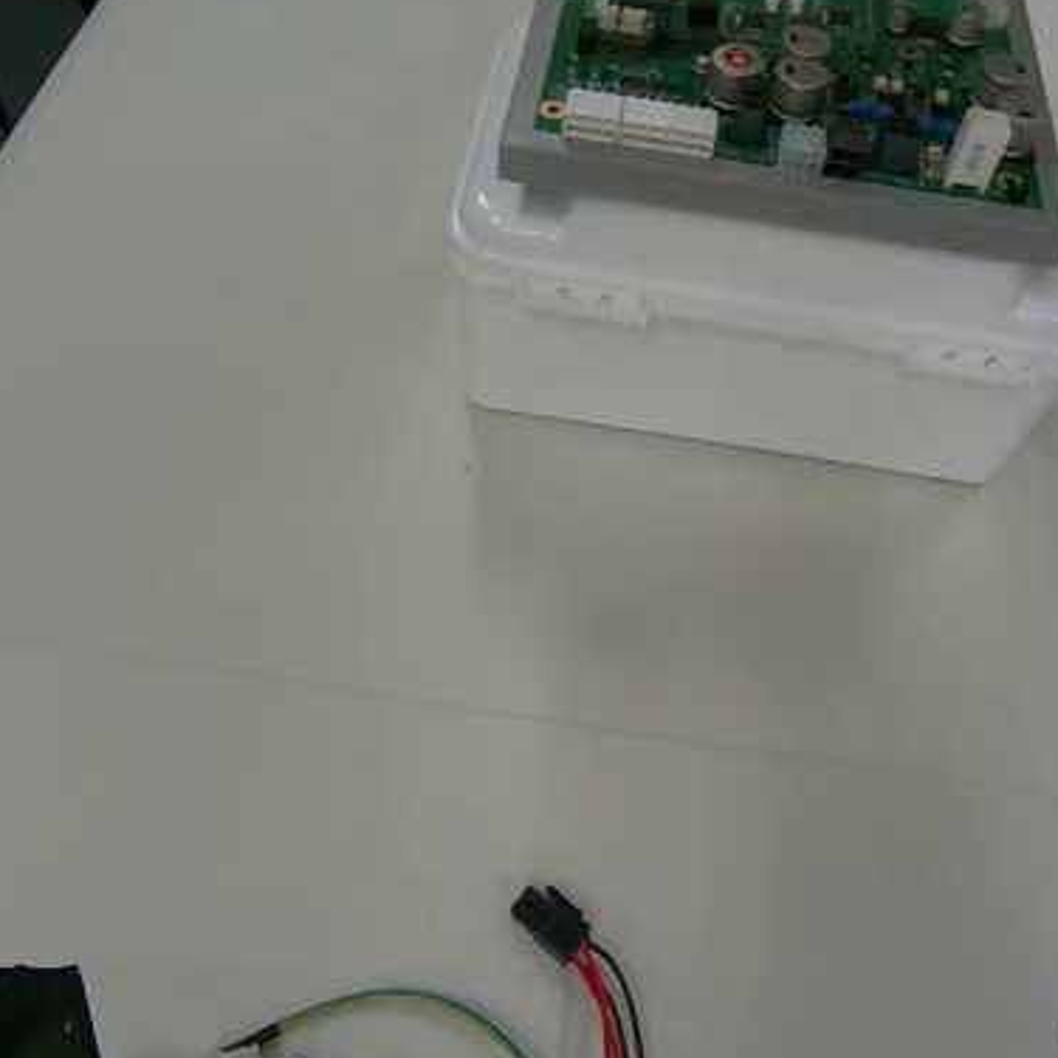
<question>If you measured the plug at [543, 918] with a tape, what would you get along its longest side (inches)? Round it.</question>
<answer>1 in end to end.</answer>
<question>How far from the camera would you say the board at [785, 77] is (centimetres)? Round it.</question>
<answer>That's 38 cm.</answer>
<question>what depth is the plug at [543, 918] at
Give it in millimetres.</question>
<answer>Looks like 357 mm.</answer>
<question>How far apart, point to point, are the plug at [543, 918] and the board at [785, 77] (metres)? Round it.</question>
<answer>Roughly 0.29 m in a straight line.</answer>
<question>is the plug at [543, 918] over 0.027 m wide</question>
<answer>No.</answer>
